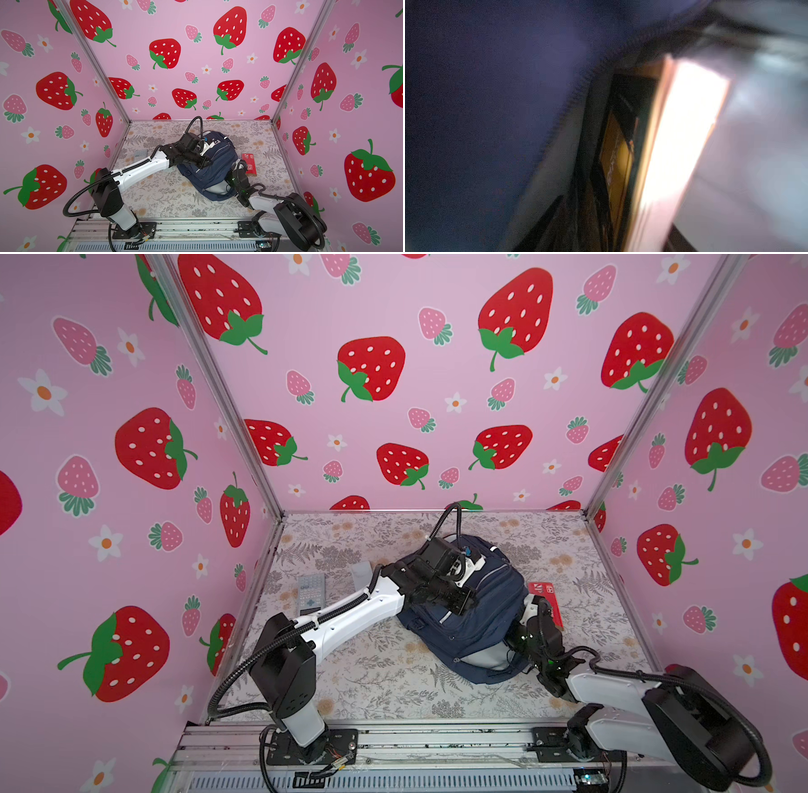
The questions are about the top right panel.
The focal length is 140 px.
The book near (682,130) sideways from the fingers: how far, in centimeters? That's 2.9 cm right.
